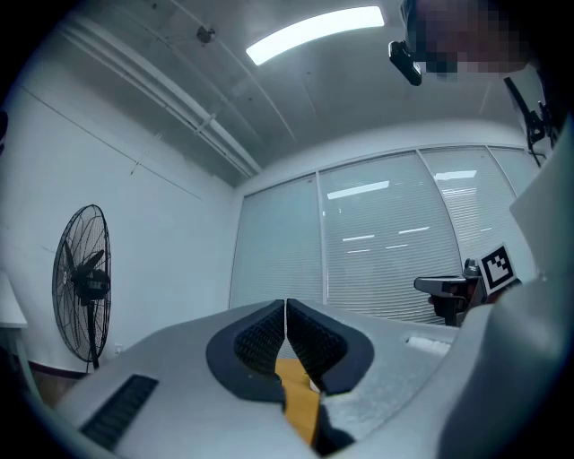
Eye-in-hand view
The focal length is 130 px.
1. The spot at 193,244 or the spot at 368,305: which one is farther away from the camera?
The spot at 193,244
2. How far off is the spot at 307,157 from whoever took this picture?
1.64 m
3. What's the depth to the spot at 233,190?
2.18 m
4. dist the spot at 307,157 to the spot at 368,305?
1.74 m
